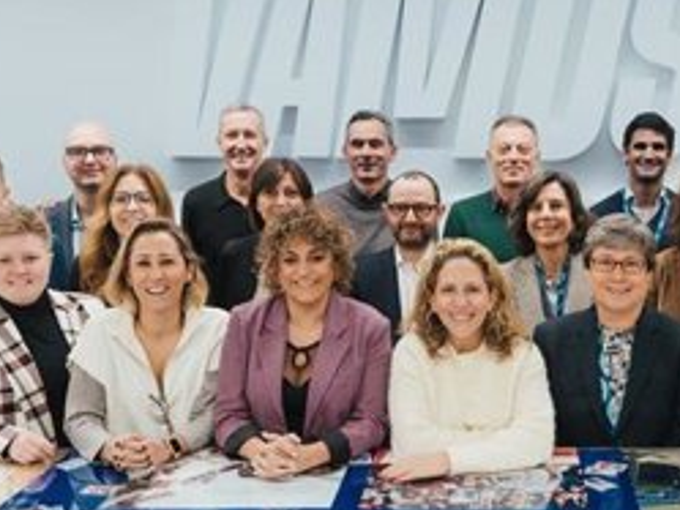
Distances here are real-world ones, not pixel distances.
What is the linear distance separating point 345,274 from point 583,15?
2.31m

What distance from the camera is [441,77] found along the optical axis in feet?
15.2

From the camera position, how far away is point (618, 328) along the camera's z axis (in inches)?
107

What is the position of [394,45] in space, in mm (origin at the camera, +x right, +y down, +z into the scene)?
(253, -930, 4697)

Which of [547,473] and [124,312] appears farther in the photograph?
[124,312]

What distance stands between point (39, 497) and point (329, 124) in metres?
2.64

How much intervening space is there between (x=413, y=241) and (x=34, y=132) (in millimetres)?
2198

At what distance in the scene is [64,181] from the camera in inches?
201

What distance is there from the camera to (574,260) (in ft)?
11.3

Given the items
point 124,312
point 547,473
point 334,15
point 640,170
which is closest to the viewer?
point 547,473

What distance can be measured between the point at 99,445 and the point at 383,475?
0.77 meters

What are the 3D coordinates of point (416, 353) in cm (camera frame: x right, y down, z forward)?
(20, 25, 268)

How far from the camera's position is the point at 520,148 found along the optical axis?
3.80 metres

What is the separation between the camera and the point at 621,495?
2.23m

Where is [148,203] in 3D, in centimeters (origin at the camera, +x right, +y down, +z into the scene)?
(-62, -17, 368)

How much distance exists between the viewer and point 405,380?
8.76 feet

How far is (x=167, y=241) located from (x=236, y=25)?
2136mm

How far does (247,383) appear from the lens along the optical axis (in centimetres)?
282

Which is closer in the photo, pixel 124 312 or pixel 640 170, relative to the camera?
pixel 124 312

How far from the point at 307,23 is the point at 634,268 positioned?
2.53 metres

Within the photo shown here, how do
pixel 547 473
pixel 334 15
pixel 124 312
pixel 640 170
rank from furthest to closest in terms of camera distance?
pixel 334 15, pixel 640 170, pixel 124 312, pixel 547 473

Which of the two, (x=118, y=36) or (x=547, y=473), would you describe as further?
(x=118, y=36)

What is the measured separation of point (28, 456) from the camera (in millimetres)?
2678
